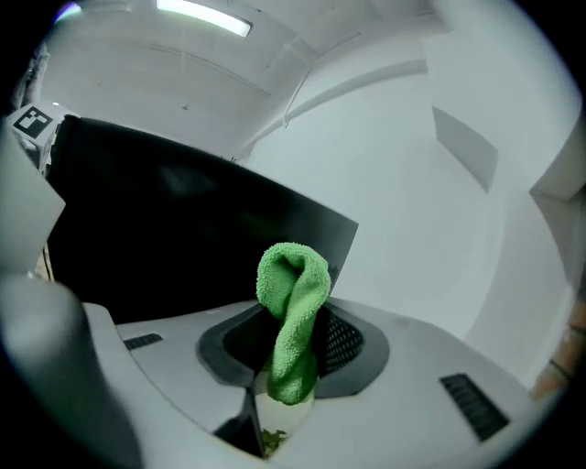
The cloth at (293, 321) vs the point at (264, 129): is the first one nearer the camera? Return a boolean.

true

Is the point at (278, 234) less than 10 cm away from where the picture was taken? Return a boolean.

false

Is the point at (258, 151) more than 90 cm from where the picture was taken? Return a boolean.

true

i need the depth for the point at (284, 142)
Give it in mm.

I'd estimate 1142 mm.

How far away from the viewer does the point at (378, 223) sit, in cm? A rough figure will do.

It's roughly 42 cm from the lens.

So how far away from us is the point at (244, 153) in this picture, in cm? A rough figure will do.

It's 273 cm away.

